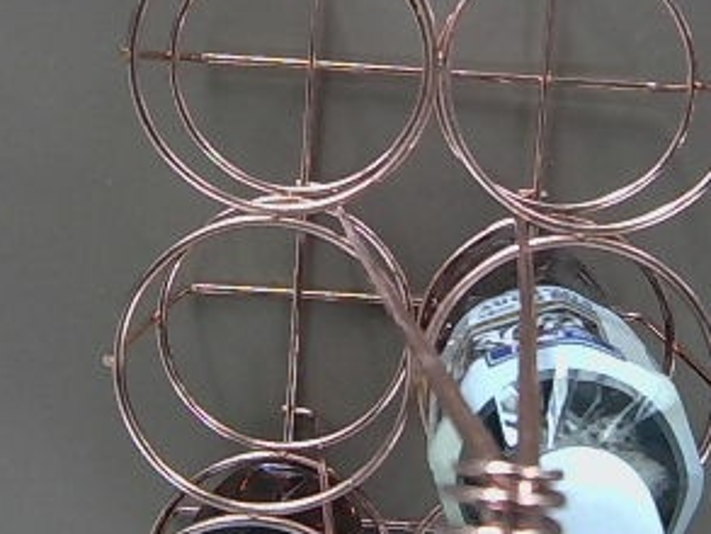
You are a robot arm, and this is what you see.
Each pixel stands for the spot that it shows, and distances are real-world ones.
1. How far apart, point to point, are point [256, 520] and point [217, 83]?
~6.3 inches
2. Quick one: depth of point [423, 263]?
~17.1 inches
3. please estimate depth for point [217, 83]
~16.8 inches
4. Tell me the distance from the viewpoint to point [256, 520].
~15.2 inches
